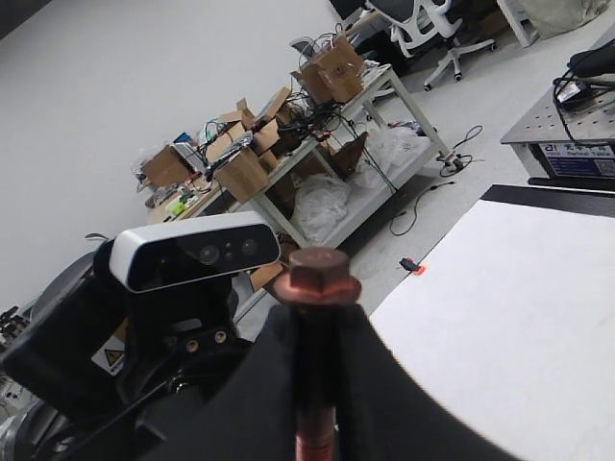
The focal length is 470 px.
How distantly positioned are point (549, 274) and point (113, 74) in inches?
174.92

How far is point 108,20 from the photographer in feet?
13.920

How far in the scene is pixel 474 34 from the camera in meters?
4.665

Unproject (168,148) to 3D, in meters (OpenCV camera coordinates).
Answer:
(-1.206, -0.517, 3.939)

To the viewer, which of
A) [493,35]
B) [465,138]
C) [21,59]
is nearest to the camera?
[465,138]

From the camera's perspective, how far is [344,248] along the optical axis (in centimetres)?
296.1

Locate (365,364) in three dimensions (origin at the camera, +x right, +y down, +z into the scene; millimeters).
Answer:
(10, 30, 92)

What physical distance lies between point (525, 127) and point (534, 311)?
397 mm

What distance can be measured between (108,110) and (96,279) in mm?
4507

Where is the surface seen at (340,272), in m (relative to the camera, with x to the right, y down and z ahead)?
(0.007, 0.015, 0.111)

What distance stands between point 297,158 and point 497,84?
1.812m

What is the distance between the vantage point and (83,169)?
4257 millimetres

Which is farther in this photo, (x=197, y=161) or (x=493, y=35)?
(x=493, y=35)

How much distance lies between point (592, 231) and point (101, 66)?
4.478 metres

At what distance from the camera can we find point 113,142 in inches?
170.39

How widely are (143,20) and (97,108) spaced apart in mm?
911

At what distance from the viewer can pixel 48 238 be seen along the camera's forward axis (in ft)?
13.779

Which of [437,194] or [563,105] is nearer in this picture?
[563,105]

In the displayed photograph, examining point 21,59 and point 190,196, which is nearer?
point 190,196

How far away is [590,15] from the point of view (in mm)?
3272

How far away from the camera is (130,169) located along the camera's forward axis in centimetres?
440.4

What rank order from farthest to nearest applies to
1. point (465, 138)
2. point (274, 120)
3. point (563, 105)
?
point (465, 138) → point (274, 120) → point (563, 105)

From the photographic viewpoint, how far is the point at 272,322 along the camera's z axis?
0.370 ft
